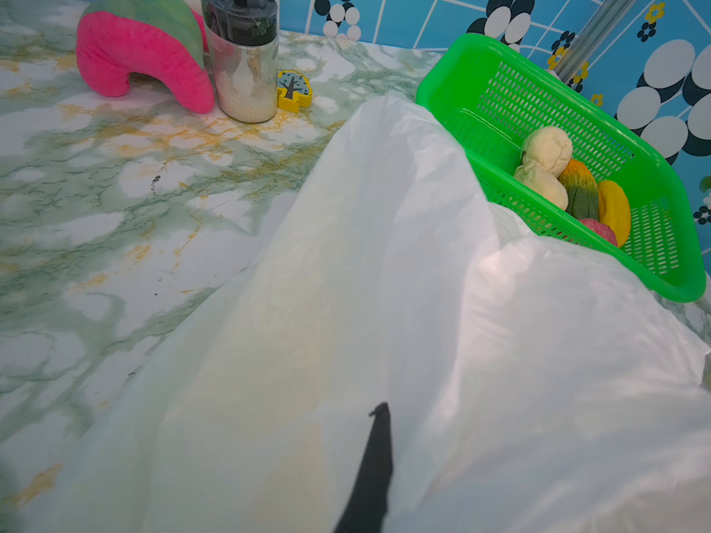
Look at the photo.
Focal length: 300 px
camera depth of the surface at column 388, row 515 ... 64 mm
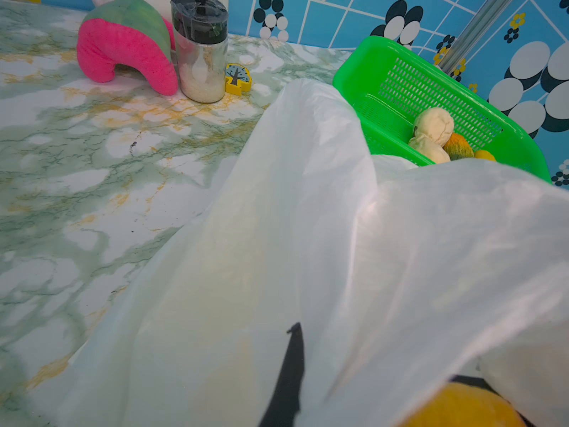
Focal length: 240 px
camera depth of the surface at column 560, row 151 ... 510 mm
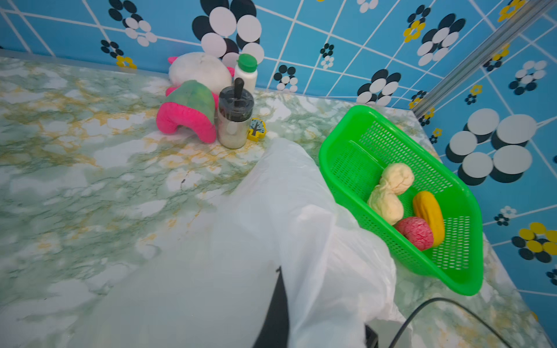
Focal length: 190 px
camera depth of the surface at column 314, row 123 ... 558 mm
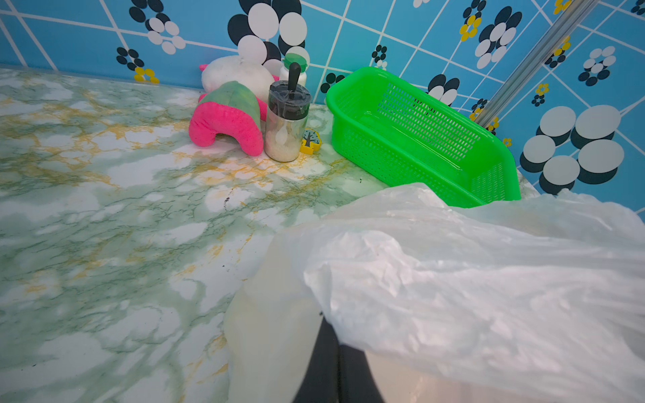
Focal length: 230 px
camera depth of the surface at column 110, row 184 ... 288 mm
